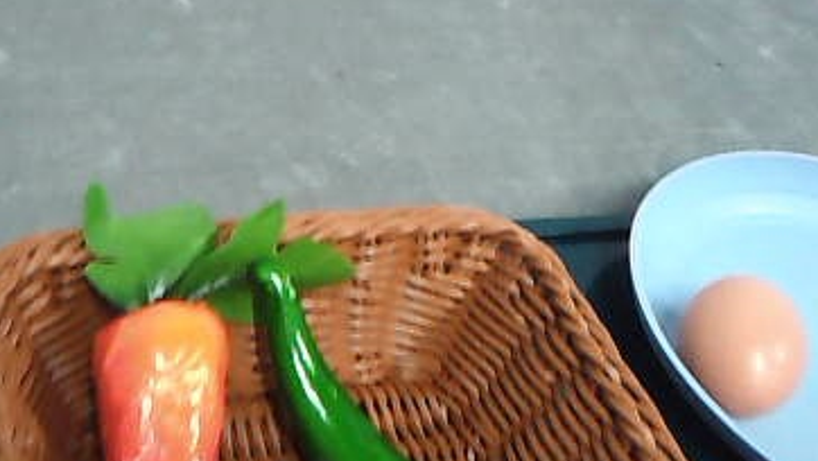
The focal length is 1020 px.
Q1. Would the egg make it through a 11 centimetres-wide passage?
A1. yep

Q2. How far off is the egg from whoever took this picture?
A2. about 37.9 centimetres

